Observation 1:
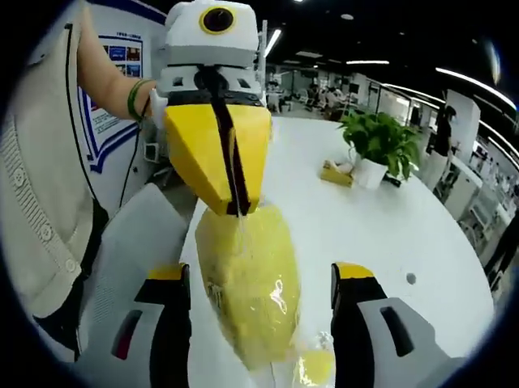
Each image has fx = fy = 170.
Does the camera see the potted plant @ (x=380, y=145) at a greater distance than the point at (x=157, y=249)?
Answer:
Yep.
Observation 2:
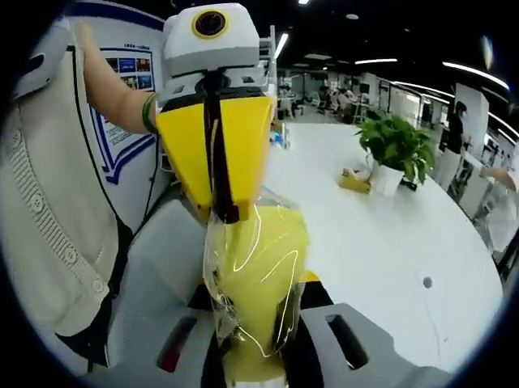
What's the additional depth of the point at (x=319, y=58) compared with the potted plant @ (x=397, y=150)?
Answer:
About 3700 millimetres.
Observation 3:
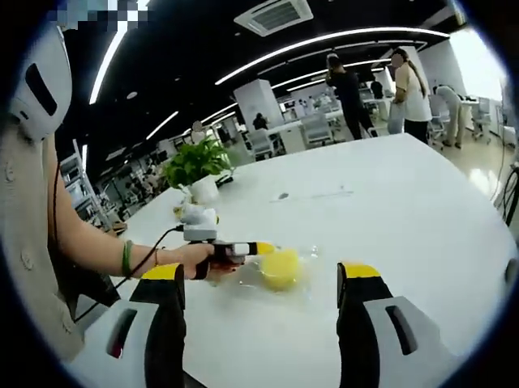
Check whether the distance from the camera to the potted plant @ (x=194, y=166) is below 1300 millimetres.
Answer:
Yep.
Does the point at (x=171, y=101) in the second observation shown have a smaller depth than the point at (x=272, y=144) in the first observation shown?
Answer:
Yep.
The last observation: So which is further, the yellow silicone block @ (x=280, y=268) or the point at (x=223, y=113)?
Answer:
The point at (x=223, y=113).
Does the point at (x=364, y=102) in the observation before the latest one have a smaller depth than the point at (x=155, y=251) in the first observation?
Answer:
Nope.
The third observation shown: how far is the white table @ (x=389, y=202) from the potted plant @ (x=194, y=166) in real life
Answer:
About 763 millimetres.
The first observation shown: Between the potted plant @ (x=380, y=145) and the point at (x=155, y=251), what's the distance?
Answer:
About 723 millimetres.
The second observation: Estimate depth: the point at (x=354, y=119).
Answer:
About 4665 millimetres.
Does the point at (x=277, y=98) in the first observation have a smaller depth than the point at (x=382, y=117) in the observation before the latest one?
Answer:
Nope.
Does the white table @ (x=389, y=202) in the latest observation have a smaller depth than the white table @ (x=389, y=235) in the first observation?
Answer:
Yep.
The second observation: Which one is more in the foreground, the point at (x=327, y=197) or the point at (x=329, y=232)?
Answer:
The point at (x=329, y=232).
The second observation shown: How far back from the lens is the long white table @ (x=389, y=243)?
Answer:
About 395 millimetres.
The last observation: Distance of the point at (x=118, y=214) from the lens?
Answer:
About 4084 millimetres.
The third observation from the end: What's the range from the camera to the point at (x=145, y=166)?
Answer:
About 1768 millimetres.
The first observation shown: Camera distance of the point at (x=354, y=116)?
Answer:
About 556 millimetres.
